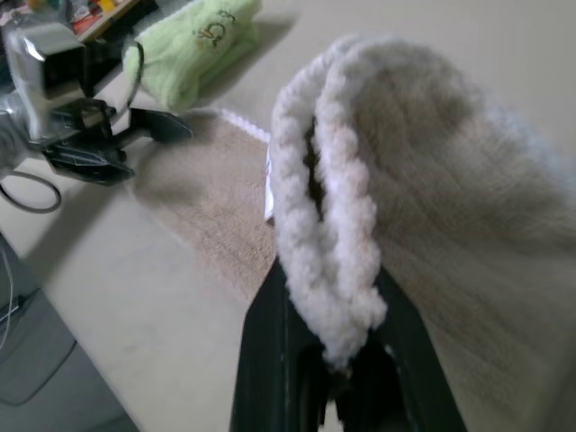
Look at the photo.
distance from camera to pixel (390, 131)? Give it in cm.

10.5 cm

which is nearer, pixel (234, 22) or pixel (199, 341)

Pixel (199, 341)

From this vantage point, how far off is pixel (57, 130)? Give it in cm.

28.6 cm

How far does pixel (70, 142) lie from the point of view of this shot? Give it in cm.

28.9 cm

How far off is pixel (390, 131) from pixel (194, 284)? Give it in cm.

17.0 cm

